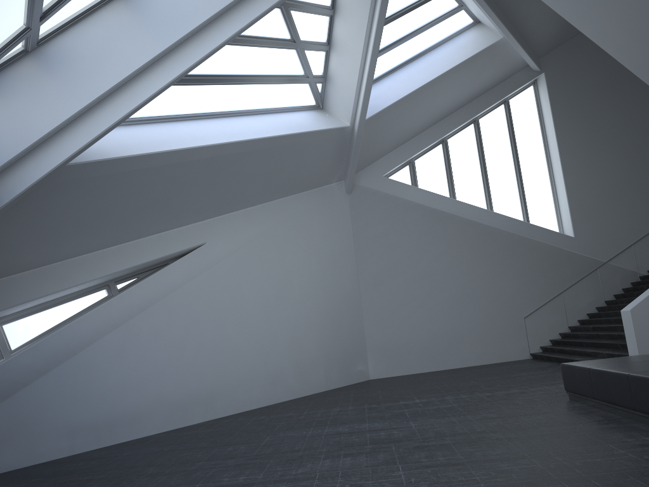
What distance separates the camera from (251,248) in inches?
518

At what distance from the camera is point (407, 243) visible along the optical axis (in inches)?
683

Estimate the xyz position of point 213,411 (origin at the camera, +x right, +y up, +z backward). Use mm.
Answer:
(-2238, -3386, -11310)

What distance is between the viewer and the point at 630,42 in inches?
452

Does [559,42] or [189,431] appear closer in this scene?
[189,431]

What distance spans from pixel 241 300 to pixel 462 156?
10.1m

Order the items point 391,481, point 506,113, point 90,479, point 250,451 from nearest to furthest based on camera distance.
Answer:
1. point 391,481
2. point 90,479
3. point 250,451
4. point 506,113

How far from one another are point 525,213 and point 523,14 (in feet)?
20.6

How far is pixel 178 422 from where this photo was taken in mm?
10571

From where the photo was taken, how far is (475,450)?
6.19m

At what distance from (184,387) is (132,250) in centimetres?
281

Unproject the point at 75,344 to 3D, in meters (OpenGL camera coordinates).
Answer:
(-4.08, -1.66, -9.23)

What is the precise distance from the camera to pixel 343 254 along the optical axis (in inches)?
645

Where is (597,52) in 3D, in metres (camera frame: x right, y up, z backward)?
(9.85, 6.88, -20.25)

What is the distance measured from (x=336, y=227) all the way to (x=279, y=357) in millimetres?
4619

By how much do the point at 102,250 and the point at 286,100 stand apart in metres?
6.27

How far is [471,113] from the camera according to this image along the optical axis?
18661 millimetres

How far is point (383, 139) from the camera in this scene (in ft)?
55.8

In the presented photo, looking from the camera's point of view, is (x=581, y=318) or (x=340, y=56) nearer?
(x=340, y=56)

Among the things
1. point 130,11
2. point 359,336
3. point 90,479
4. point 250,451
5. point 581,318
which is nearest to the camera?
point 90,479

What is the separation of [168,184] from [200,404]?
4.35 meters

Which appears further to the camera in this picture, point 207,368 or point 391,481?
point 207,368

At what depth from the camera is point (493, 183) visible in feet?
62.5
